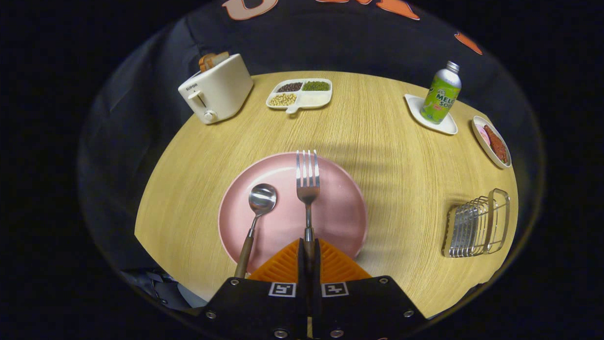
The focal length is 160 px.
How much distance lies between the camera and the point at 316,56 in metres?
0.495

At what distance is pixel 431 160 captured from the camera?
0.231 m

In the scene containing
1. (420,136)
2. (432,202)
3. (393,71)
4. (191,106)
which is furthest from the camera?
(393,71)

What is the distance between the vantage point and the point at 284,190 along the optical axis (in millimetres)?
244

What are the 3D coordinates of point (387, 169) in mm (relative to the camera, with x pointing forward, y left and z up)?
(242, -143, 3)

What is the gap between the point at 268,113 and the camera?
36.9cm

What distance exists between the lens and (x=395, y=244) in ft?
0.577

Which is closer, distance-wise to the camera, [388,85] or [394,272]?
[394,272]

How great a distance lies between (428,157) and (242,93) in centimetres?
49.6

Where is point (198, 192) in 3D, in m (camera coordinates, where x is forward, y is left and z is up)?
(0.280, 0.214, -0.050)

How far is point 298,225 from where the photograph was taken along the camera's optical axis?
0.215m

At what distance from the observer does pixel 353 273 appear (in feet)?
0.252

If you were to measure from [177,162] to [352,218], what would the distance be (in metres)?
0.443

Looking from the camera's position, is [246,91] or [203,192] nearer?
[203,192]

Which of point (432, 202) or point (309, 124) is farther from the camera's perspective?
point (309, 124)

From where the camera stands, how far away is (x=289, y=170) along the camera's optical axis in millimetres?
259

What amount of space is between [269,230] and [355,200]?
0.133 metres

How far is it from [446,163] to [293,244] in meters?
0.318

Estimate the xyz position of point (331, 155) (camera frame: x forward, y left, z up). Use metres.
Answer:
(0.275, -0.052, 0.030)

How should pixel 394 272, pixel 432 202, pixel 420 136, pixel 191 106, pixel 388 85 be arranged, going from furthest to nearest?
pixel 388 85, pixel 191 106, pixel 420 136, pixel 432 202, pixel 394 272

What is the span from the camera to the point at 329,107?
1.145 feet

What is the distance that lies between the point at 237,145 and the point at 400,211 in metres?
0.341

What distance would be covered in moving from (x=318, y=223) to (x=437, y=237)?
20.1cm
